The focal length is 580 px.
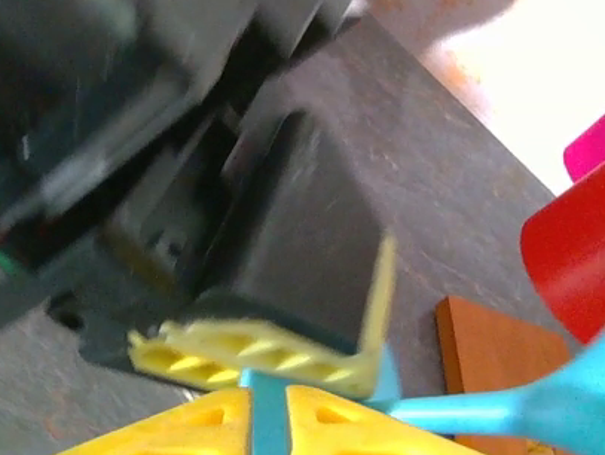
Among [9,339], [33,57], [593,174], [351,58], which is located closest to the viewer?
[33,57]

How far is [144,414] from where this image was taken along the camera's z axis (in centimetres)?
32.0

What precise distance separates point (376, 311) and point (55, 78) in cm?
7.7

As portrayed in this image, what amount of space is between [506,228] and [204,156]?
0.554m

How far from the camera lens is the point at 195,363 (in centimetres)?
12.2

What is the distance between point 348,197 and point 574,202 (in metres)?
0.159

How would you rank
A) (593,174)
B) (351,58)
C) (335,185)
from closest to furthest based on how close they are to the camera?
(335,185)
(593,174)
(351,58)

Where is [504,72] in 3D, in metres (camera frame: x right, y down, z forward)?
(0.245, -0.189, 0.709)

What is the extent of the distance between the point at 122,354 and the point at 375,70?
62.8 cm

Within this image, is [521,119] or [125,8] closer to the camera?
[125,8]

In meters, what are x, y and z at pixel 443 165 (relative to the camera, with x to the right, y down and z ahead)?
(0.152, -0.067, 0.632)

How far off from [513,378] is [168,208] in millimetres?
408

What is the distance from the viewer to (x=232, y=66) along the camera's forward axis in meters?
0.097

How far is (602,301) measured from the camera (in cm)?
23.5

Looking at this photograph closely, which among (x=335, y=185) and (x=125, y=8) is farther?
(x=335, y=185)

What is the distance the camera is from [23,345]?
30.9 cm

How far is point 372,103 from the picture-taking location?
64.4 centimetres

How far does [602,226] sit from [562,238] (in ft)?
0.059

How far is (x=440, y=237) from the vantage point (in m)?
0.551

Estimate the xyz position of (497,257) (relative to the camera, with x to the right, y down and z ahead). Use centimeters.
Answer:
(18.8, 2.9, 57.4)

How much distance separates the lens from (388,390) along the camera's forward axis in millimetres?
140

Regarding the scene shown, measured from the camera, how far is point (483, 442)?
0.396 metres

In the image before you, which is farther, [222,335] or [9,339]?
[9,339]
